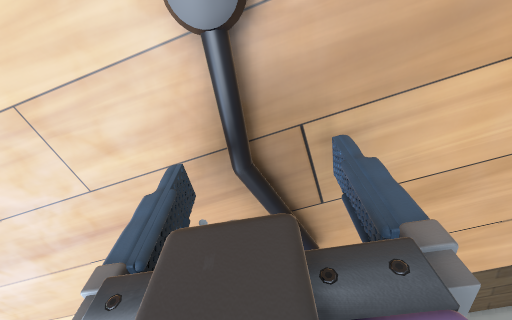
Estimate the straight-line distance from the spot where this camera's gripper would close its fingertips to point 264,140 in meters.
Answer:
0.031

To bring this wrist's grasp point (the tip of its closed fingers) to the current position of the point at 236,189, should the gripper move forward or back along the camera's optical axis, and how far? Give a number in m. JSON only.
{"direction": "forward", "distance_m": 0.048}

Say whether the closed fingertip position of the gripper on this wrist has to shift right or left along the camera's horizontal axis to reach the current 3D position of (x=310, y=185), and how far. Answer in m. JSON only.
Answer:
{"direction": "right", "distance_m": 0.044}

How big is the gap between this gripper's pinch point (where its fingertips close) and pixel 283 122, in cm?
4.0

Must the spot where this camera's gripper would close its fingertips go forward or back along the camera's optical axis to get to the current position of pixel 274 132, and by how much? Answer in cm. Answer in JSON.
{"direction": "forward", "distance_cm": 2.0}

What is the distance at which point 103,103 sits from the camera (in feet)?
0.544

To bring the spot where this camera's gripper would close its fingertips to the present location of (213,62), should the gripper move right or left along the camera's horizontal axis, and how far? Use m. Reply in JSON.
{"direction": "left", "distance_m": 0.026}

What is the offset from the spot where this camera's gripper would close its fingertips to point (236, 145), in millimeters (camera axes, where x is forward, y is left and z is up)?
(4, 15, 15)

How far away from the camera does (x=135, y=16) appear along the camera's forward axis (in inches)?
5.48

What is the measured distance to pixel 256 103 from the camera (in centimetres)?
16.7

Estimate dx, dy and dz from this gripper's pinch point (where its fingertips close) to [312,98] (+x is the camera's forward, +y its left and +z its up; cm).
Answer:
(0.7, -3.7, 4.8)

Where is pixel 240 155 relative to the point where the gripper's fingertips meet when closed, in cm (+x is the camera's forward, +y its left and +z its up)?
(0.8, 1.3, 0.8)

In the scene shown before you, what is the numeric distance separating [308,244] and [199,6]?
19.9 centimetres

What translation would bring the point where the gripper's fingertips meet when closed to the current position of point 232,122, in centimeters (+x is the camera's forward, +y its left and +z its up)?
(-0.5, 1.7, 2.9)

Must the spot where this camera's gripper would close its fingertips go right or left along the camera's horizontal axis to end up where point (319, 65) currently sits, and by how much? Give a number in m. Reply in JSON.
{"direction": "right", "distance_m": 0.039}

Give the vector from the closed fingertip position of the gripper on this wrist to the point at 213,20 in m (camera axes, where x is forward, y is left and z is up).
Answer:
(-0.036, 0.024, 0.076)

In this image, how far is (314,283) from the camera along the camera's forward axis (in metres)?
0.062

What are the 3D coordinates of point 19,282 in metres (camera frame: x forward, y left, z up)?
(0.274, 0.270, -0.140)
